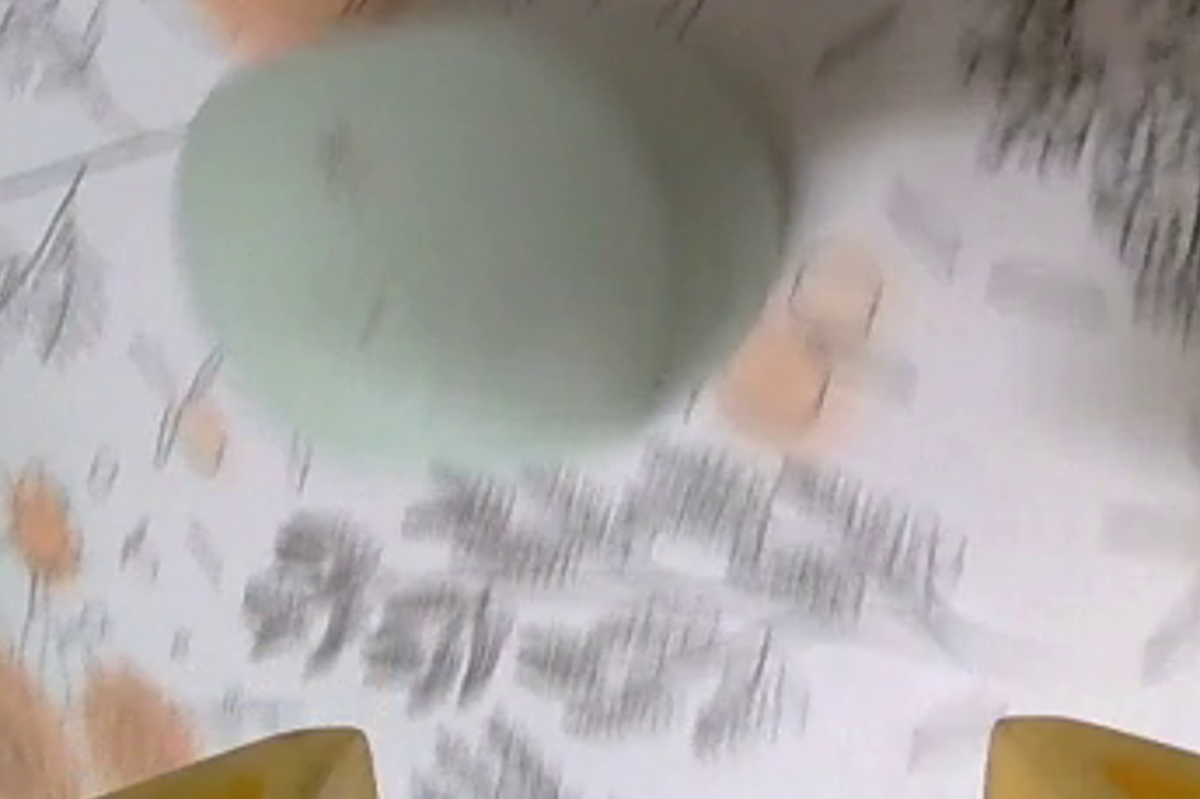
What's the depth to the case?
A) 12 centimeters
B) 4 centimeters
C) 19 centimeters
D) 7 centimeters
A
Let's figure out how wide the case is. Report lengths in cm. A rough figure will do.
4 centimeters.
